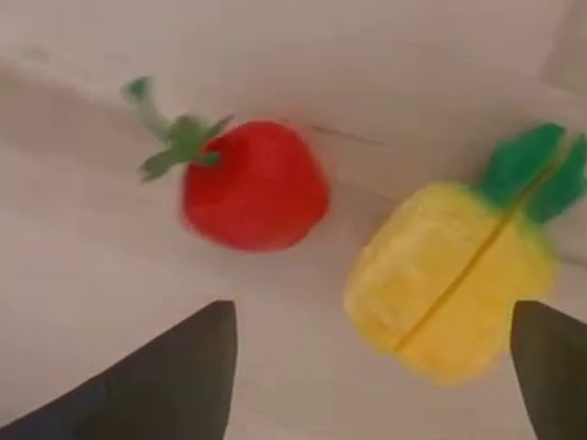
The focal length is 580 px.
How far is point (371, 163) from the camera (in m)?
0.182
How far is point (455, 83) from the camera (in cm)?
17.4
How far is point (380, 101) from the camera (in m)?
0.177
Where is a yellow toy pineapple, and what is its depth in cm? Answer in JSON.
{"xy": [459, 258], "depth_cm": 14.3}
